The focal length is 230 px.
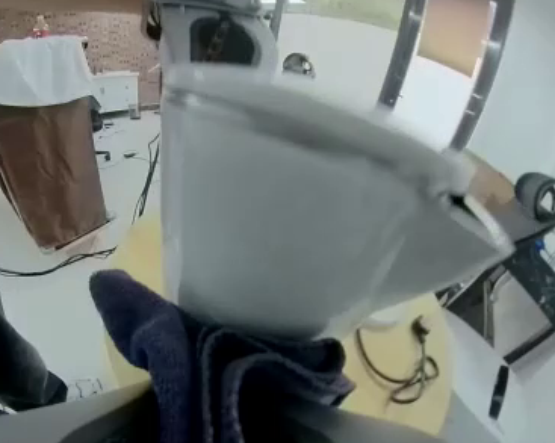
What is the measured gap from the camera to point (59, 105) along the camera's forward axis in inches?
21.53

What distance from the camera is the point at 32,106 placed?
0.457 m

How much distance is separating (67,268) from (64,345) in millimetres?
460

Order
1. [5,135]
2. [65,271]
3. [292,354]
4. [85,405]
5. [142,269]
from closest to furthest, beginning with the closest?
1. [85,405]
2. [292,354]
3. [142,269]
4. [5,135]
5. [65,271]

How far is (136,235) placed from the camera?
12.34 inches

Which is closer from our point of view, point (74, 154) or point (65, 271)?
point (74, 154)

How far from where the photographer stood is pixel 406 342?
1.038 ft

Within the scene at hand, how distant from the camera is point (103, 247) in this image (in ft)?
3.379

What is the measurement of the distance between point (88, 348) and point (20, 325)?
39.1 centimetres

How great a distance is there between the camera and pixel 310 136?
65mm

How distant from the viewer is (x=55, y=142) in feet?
1.929

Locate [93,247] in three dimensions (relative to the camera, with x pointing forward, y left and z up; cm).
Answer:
(99.9, 102.7, -11.3)

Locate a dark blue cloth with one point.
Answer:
(204, 425)

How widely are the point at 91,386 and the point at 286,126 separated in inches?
39.56

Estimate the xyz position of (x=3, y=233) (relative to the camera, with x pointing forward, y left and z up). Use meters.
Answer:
(0.780, 1.707, 0.017)

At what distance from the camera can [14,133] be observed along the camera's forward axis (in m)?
0.446

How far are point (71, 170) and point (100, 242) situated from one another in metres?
0.535

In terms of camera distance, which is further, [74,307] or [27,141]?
[74,307]
